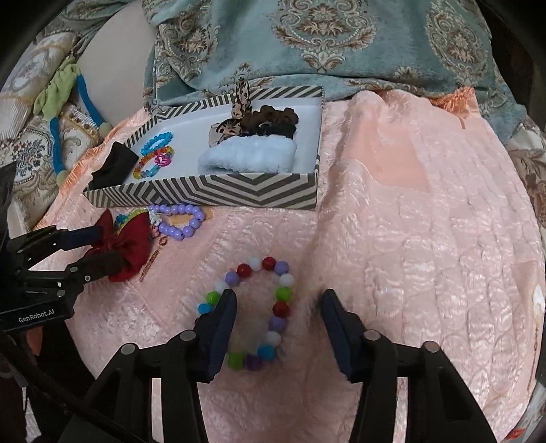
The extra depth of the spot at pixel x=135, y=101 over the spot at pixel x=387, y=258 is 351mm.
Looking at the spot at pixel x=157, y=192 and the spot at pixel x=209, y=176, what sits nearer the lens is the spot at pixel x=209, y=176.
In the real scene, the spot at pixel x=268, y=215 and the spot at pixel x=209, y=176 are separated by 56mm, point to point.
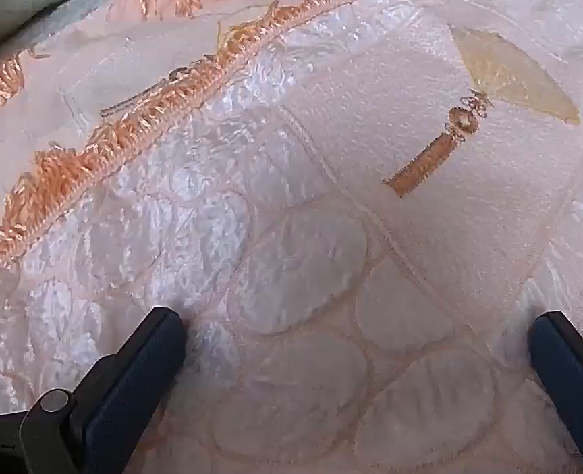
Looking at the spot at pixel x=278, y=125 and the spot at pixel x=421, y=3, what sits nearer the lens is the spot at pixel x=278, y=125.
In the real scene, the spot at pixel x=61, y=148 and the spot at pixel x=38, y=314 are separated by 80mm, point to point.
